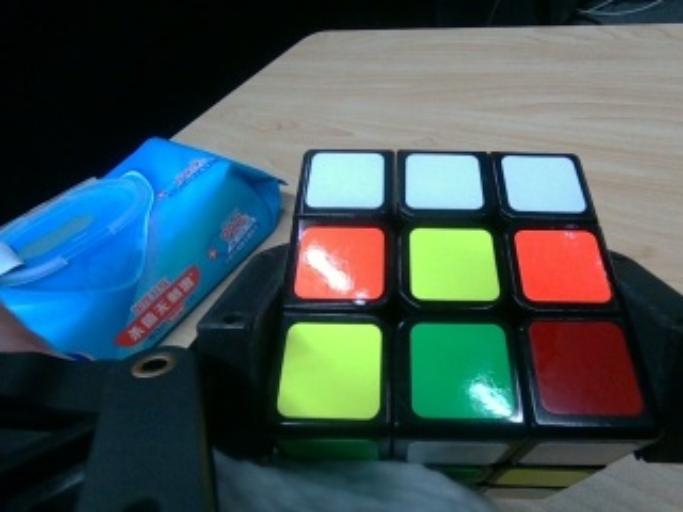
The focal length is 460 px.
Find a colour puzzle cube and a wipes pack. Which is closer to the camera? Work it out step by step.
Colour puzzle cube: pixel (457, 368), depth ~ 7.7 cm
Wipes pack: pixel (129, 248), depth ~ 26.3 cm
Comparison: 7.7 < 26.3
Closer to the camera: colour puzzle cube
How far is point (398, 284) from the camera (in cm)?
8.6
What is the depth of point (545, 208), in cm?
9.5
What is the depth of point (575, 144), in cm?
30.5
